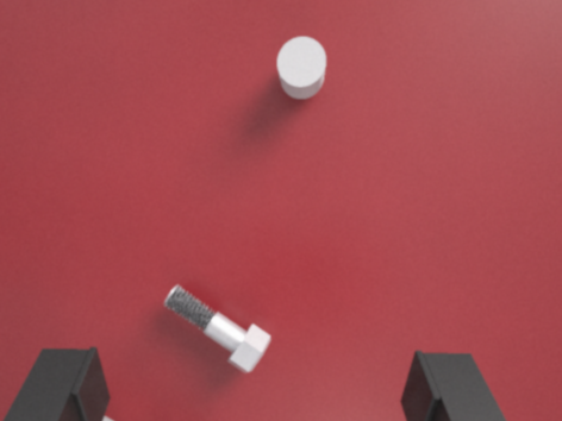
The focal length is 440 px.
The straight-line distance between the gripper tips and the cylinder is 17.1 cm.
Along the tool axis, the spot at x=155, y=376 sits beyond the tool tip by 10.6 cm.
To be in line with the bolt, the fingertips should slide 2.1 cm left.
